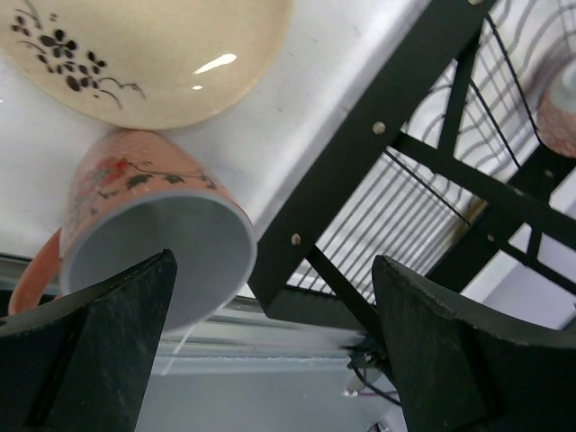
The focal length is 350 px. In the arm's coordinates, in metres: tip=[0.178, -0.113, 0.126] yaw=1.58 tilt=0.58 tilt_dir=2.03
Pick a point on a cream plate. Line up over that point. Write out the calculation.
Cream plate: at (132, 63)
Spot straight below the gripper: (253, 235)
Error right in the picture ≈ -0.021 m
Error up in the picture ≈ 0.058 m
Picture right, in the arm's axes = (cos(yaw), sin(yaw)) = (cos(1.58), sin(1.58)) = (-0.009, 1.000)
Picture up, in the arm's axes = (-sin(yaw), cos(yaw)) = (-1.000, -0.009)
Move = error right · picture right + error up · picture up = -0.021 · (-0.009, 1.000) + 0.058 · (-1.000, -0.009) = (-0.058, -0.022) m
Target = tip + move = (0.178, -0.113) + (-0.058, -0.022) = (0.120, -0.135) m
Distance to move = √((-0.058)² + (-0.022)²) = 0.062 m
Lined up already (within 0.02 m)? 0.062 ≥ 0.02, so no
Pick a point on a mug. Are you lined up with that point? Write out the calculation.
Mug: at (142, 198)
Spot straight below the gripper: (253, 235)
Error right in the picture ≈ -0.043 m
Error up in the picture ≈ 0.033 m
Picture right, in the arm's axes = (cos(yaw), sin(yaw)) = (cos(1.58), sin(1.58)) = (-0.009, 1.000)
Picture up, in the arm's axes = (-sin(yaw), cos(yaw)) = (-1.000, -0.009)
Move = error right · picture right + error up · picture up = -0.043 · (-0.009, 1.000) + 0.033 · (-1.000, -0.009) = (-0.033, -0.043) m
Target = tip + move = (0.178, -0.113) + (-0.033, -0.043) = (0.145, -0.156) m
Distance to move = √((-0.033)² + (-0.043)²) = 0.054 m
Lined up (within 0.02 m)? 0.054 ≥ 0.02, so no
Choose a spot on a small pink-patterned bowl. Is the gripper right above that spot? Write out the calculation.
Small pink-patterned bowl: at (556, 110)
Spot straight below the gripper: (253, 235)
Error right in the picture ≈ 0.351 m
Error up in the picture ≈ -0.014 m (as if seen from straight overhead; perspective puts the point's pixel above the landing spot)
Picture right, in the arm's axes = (cos(yaw), sin(yaw)) = (cos(1.58), sin(1.58)) = (-0.009, 1.000)
Picture up, in the arm's axes = (-sin(yaw), cos(yaw)) = (-1.000, -0.009)
Move = error right · picture right + error up · picture up = 0.351 · (-0.009, 1.000) + (-0.014) · (-1.000, -0.009) = (0.011, 0.351) m
Target = tip + move = (0.178, -0.113) + (0.011, 0.351) = (0.189, 0.238) m
Distance to move = √(0.011² + 0.351²) = 0.351 m
Lined up (within 0.02 m)? 0.351 ≥ 0.02, so no
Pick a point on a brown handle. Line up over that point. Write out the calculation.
Brown handle: at (42, 267)
Spot straight below the gripper: (253, 235)
Error right in the picture ≈ -0.092 m
Error up in the picture ≈ -0.020 m
Picture right, in the arm's axes = (cos(yaw), sin(yaw)) = (cos(1.58), sin(1.58)) = (-0.009, 1.000)
Picture up, in the arm's axes = (-sin(yaw), cos(yaw)) = (-1.000, -0.009)
Move = error right · picture right + error up · picture up = -0.092 · (-0.009, 1.000) + (-0.020) · (-1.000, -0.009) = (0.021, -0.092) m
Target = tip + move = (0.178, -0.113) + (0.021, -0.092) = (0.199, -0.205) m
Distance to move = √(0.021² + (-0.092)²) = 0.094 m
Lined up already (within 0.02 m)? 0.094 ≥ 0.02, so no
